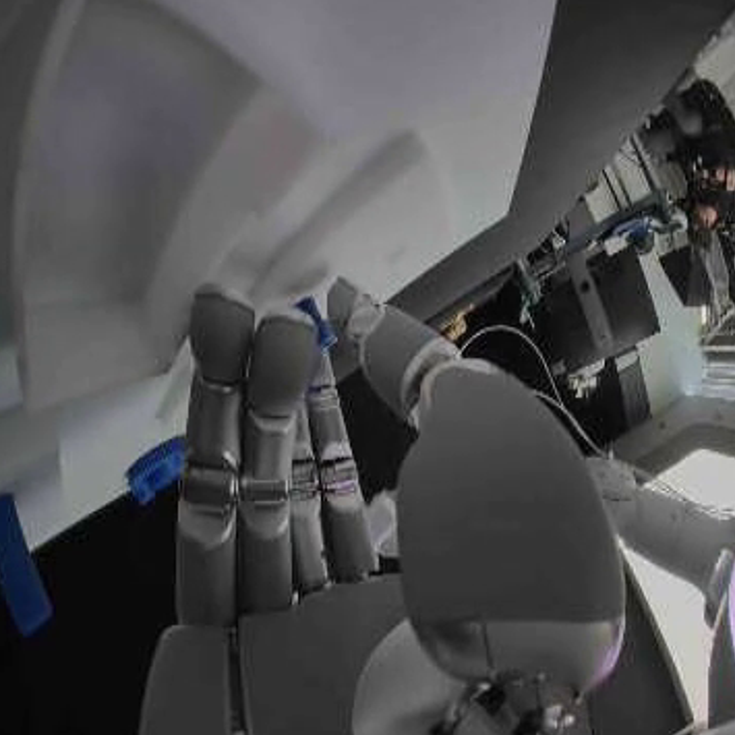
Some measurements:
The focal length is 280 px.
Seen from the camera, the surface at [232, 237] lies at a depth of 3 inches.
The range from the camera to the surface at [593, 350] is 35 inches.
The surface at [353, 268] is at a depth of 5 inches.
The estimated depth of the surface at [473, 228] from the camera is 8 inches.
The camera sees the surface at [431, 261] at a depth of 8 inches.
The distance from the camera to the surface at [620, 299] comes out to 31 inches.
